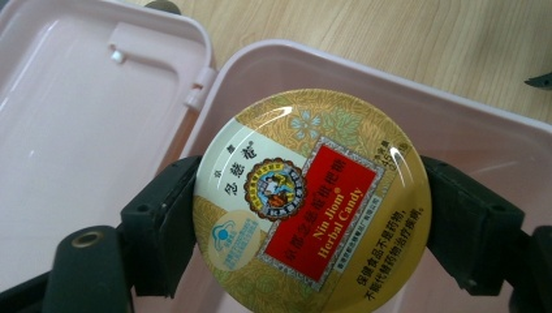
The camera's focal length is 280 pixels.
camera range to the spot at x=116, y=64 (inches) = 7.0
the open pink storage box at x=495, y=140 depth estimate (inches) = 5.3
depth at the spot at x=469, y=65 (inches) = 9.8
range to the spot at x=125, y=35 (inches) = 6.8
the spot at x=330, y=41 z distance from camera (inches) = 10.5
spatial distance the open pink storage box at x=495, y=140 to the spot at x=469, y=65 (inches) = 6.0
